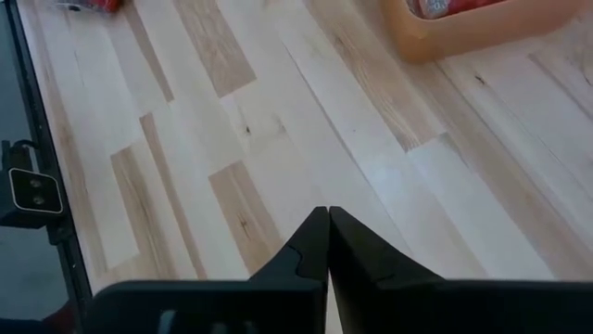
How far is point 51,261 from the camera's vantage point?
29.4 cm

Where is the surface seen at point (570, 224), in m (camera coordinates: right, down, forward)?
(0.224, 0.046, 0.245)

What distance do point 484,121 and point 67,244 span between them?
1.395 ft

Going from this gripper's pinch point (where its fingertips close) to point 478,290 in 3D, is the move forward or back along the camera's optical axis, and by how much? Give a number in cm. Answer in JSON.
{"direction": "back", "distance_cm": 7.5}

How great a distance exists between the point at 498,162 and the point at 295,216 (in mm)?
189

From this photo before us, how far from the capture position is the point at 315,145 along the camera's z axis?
0.29m

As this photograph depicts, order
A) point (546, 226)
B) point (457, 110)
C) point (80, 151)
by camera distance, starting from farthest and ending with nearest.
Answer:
point (80, 151) → point (457, 110) → point (546, 226)

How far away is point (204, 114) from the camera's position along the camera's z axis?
1.045 feet

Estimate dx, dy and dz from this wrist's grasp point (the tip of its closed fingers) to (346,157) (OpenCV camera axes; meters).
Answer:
(0.034, -0.029, 0.176)

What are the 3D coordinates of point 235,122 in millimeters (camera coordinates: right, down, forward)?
(-66, -48, 311)

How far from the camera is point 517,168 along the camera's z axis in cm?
26.3

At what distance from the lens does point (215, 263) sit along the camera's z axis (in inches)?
10.77

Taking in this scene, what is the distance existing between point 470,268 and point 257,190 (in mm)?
196

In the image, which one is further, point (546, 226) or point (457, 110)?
point (457, 110)

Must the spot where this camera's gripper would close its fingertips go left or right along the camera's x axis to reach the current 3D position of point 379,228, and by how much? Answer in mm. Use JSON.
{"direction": "right", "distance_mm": 60}

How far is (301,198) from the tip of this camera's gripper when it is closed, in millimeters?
171

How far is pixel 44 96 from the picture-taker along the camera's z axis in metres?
0.36

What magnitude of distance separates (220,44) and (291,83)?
3.97 inches

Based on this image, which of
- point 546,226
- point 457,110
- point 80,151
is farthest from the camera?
point 80,151

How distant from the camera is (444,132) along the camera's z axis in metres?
0.28

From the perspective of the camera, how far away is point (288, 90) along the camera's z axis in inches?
12.35

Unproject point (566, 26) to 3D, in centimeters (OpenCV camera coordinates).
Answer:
(26.5, -14.1, 29.4)

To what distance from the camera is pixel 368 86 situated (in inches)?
11.96

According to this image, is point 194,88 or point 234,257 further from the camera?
point 194,88

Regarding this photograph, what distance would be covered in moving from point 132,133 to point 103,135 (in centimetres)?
3.6

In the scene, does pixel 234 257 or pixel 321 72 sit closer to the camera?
pixel 234 257

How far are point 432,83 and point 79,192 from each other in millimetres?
382
